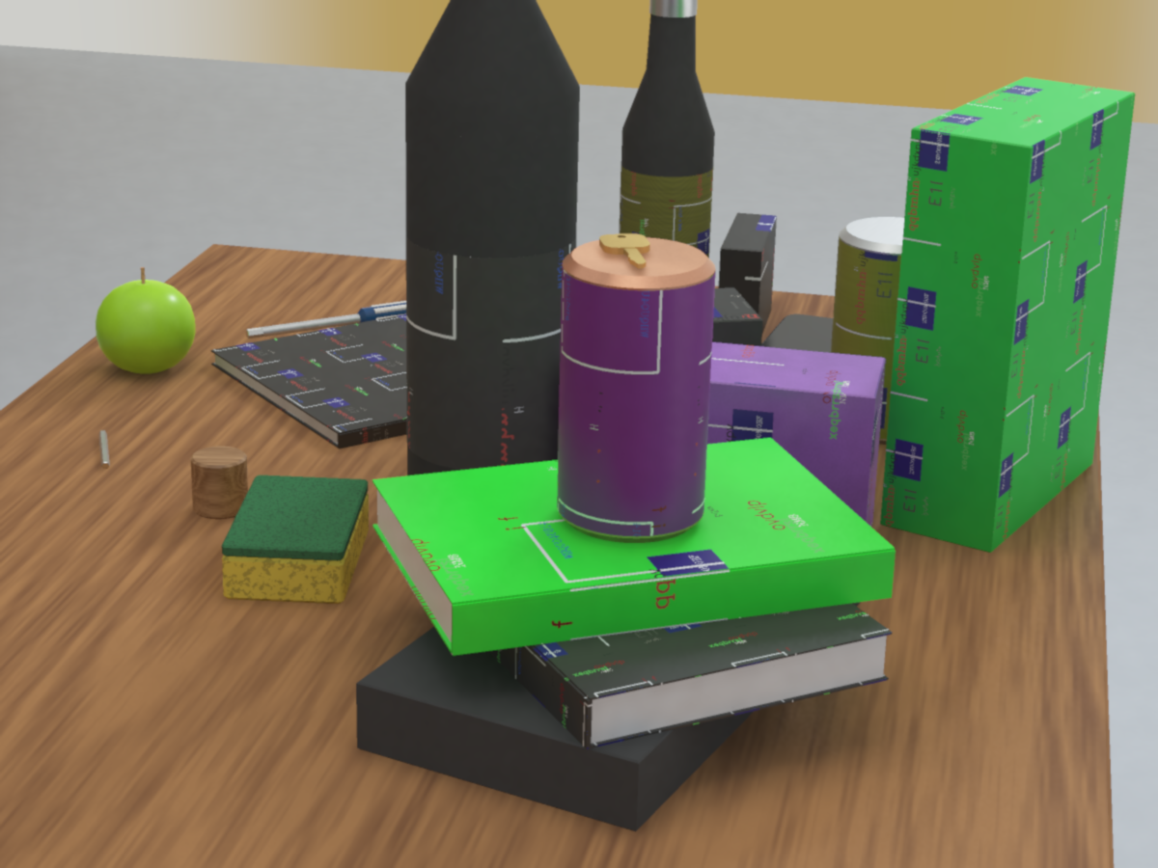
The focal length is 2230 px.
Between the book at (584, 585) and the spot at (369, 426), the one more in the foreground is the book at (584, 585).
Between the spot at (946, 259) and the key at (626, 247), the greater distance from the camera belongs to the spot at (946, 259).
Of the box at (750, 260) and the spot at (426, 620), the more distant from the viewpoint is the box at (750, 260).
The camera is separated from the spot at (344, 796) by 36.5 in.
Of the two, the spot at (621, 771) and the spot at (995, 153), the one nearest the camera is the spot at (621, 771).
The segment joining the spot at (426, 620) and the book at (584, 585) has a length of 6.6 in.
From where the picture was taken, the spot at (271, 487) is about 45.5 in away.
